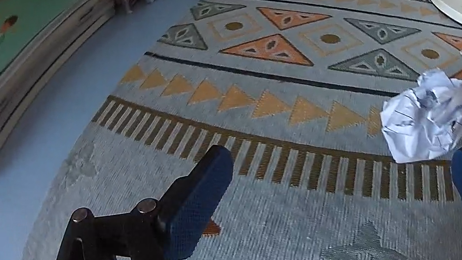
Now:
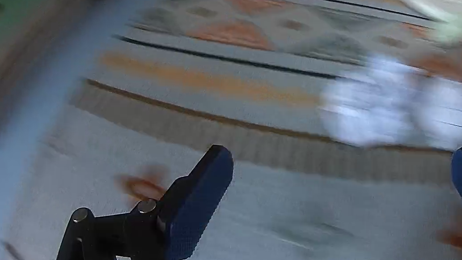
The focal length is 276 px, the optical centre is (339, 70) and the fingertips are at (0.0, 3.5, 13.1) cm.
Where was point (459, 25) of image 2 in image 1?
out of view
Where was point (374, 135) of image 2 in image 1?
[418, 150]
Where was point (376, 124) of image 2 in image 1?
[419, 139]
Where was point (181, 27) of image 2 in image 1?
[212, 43]
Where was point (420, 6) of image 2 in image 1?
[452, 15]
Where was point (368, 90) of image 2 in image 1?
[411, 104]
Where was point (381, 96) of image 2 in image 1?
[424, 111]
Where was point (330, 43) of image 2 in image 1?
[367, 57]
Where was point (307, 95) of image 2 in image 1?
[348, 112]
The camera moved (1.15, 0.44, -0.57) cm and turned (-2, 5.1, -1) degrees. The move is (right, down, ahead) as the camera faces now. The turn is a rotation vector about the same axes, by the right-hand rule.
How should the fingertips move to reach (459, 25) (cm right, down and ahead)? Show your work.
Same point in image 1: out of view, so can't triangulate
Depth by eye ≈ 25.0 cm
Right of the camera ≈ 11.8 cm
Down from the camera ≈ -4.4 cm
Offset = (right, down, depth) − fingertips = (11.8, -4.4, 25.0) − (0.0, 3.5, 13.1) = (11.8, -7.9, 11.9) cm
Is that point where the fingertips would close? no
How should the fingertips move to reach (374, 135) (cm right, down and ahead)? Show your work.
Same point in image 1: (418, 150)
Lens distortion: too large to triangulate
Depth by eye ≈ 16.8 cm
Right of the camera = (x − centre x) × depth / focal length = (374 − 339) × 16.8 / 276 = 2.1 cm
Down from the camera = (y − centre y) × depth / focal length = (135 − 70) × 16.8 / 276 = 4.0 cm
Offset = (right, down, depth) − fingertips = (2.1, 4.0, 16.8) − (0.0, 3.5, 13.1) = (2.1, 0.5, 3.7) cm
Is that point where the fingertips would close? no
